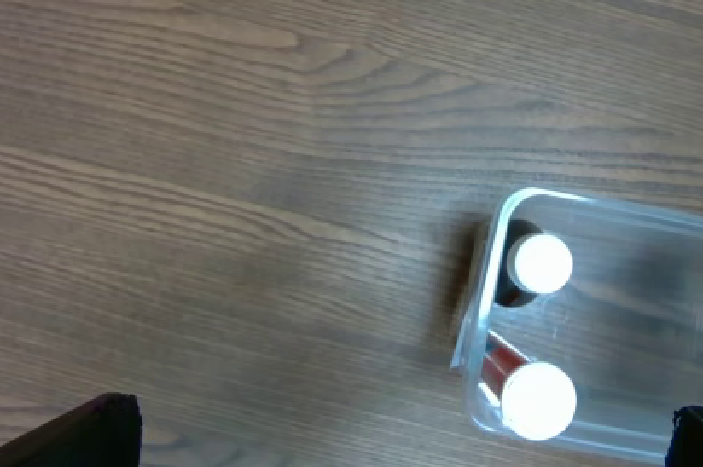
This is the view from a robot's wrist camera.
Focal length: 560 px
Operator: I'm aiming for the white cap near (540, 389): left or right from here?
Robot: Right.
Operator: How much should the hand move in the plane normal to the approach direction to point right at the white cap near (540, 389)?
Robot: Shift 2.4in to the right and 3.9in down.
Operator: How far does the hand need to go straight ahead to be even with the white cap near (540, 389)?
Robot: The white cap near (540, 389): 4.7in.
